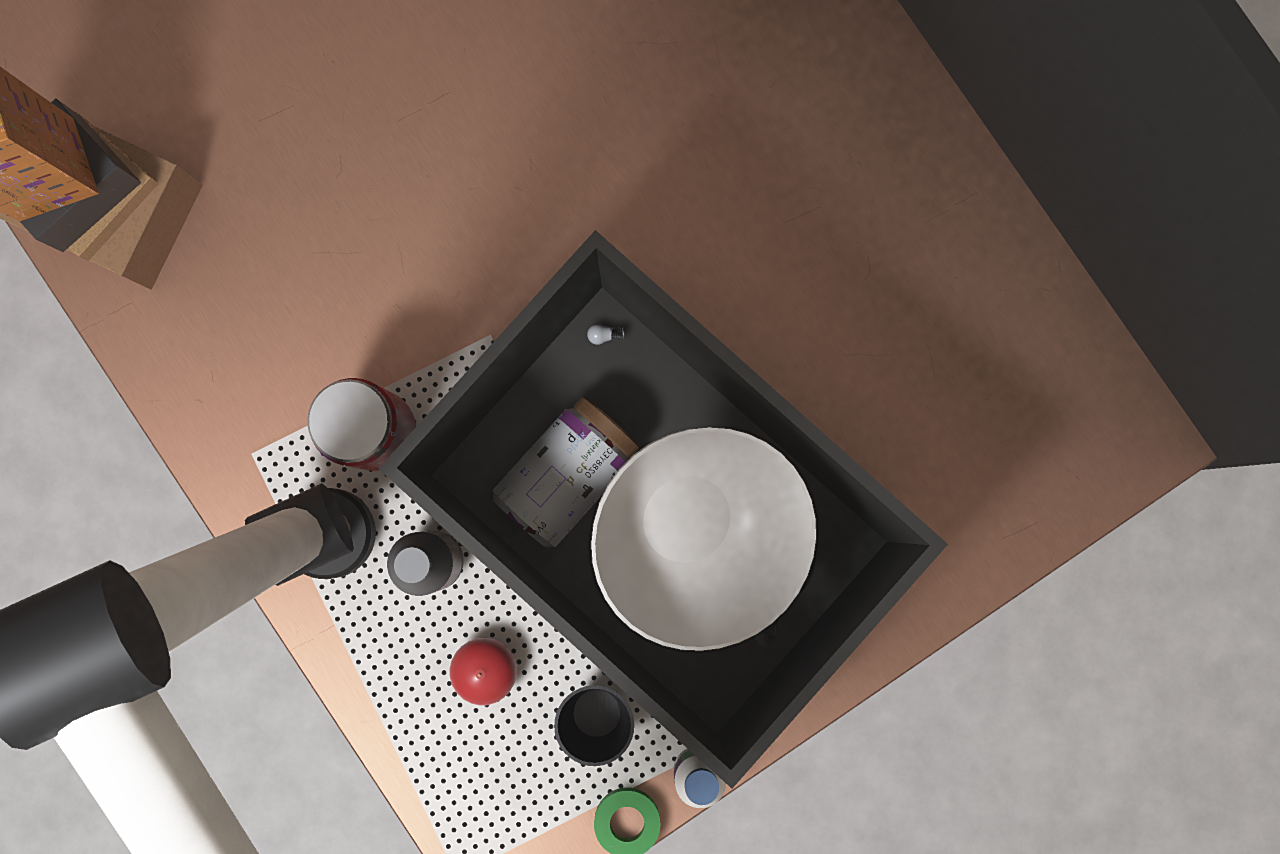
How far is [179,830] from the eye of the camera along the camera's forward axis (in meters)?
0.747

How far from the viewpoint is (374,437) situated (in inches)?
52.50

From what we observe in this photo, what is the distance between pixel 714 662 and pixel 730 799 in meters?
0.793

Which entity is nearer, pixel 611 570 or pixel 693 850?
pixel 611 570

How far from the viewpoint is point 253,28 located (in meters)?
1.506

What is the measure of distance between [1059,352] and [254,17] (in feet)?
2.733

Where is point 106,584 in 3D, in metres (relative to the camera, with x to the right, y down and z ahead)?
(-0.242, 0.071, 0.711)

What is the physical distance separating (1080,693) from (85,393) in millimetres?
1469

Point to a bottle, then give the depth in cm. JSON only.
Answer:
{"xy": [425, 562], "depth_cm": 132.8}

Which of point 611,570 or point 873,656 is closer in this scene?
point 611,570

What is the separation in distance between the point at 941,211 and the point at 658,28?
0.323 metres

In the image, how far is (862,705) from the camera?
7.235ft

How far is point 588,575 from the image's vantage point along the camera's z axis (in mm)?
1470

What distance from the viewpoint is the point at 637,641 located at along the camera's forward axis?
1.466 meters

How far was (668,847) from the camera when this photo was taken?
86.33 inches

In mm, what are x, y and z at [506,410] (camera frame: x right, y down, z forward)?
(-126, -16, 1479)

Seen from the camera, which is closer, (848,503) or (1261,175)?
(1261,175)

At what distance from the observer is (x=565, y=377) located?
1481mm
